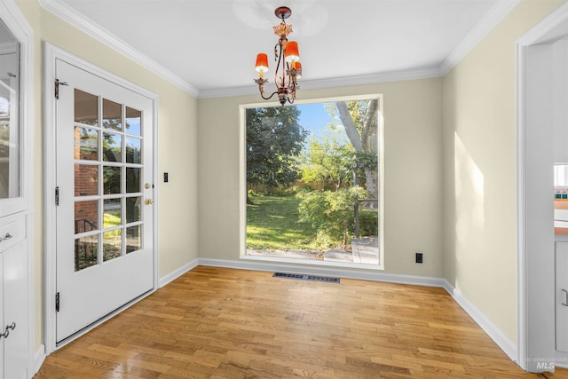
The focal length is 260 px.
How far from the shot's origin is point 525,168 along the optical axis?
1.65 meters

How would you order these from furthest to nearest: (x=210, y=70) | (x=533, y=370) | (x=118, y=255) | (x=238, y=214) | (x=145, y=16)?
(x=238, y=214)
(x=210, y=70)
(x=118, y=255)
(x=145, y=16)
(x=533, y=370)

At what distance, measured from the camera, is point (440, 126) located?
9.68 feet

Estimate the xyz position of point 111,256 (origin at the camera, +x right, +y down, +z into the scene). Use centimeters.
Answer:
(-154, 60, 237)

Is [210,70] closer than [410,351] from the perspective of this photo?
No

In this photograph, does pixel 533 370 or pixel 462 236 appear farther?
pixel 462 236

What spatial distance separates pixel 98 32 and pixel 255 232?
2733mm

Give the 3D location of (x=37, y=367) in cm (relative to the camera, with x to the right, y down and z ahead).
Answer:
(-154, 111, 166)

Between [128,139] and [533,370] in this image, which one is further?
[128,139]

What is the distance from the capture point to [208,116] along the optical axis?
3.68 meters

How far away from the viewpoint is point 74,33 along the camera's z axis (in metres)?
2.00

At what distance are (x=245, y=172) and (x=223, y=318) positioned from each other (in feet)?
6.31

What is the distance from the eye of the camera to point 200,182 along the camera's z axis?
12.3 feet

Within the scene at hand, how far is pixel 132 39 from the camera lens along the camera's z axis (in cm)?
233

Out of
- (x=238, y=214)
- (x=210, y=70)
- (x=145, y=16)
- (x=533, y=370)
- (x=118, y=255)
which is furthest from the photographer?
(x=238, y=214)

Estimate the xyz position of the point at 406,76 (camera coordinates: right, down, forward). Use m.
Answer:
(1.38, -1.27, 2.99)

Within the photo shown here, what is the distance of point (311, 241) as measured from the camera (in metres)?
3.61

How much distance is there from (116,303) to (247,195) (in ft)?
6.31

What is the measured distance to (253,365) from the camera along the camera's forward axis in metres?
1.70

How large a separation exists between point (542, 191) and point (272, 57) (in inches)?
94.3

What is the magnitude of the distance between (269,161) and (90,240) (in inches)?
86.7

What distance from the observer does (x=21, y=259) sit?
149 centimetres

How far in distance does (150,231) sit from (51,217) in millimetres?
1042
